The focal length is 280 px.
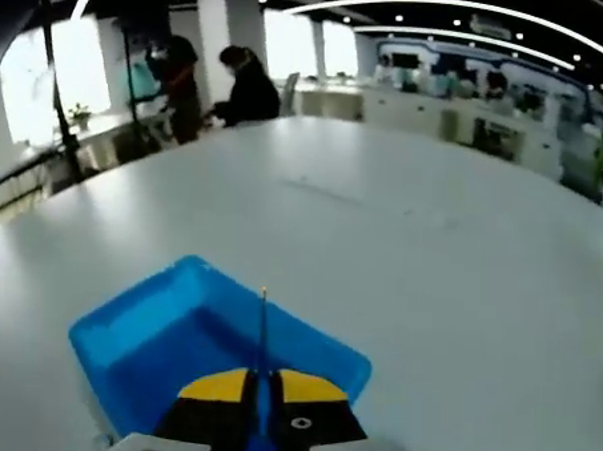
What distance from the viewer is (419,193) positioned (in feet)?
1.492

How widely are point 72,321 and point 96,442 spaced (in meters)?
0.141

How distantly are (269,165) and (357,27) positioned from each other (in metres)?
6.496

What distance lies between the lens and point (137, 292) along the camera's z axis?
7.19 inches

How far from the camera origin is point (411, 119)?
2.284 metres

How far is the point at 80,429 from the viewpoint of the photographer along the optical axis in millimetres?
115

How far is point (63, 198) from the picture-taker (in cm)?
48.3

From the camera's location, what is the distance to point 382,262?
0.980 ft

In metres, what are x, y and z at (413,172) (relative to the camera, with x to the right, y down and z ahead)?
(0.235, -0.110, 0.548)

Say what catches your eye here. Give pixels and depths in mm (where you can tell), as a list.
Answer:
- tweezers [261, 338]
- container [177, 338]: 202 mm

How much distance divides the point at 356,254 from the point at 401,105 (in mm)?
2451

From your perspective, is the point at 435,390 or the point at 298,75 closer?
the point at 435,390

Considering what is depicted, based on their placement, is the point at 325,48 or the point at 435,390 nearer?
the point at 435,390

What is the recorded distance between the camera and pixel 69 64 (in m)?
2.480

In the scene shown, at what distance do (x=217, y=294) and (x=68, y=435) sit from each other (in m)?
0.173

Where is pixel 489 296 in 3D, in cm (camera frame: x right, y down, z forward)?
(20.4, 7.2, 24.7)

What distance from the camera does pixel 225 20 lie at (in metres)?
3.023

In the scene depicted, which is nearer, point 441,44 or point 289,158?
point 289,158
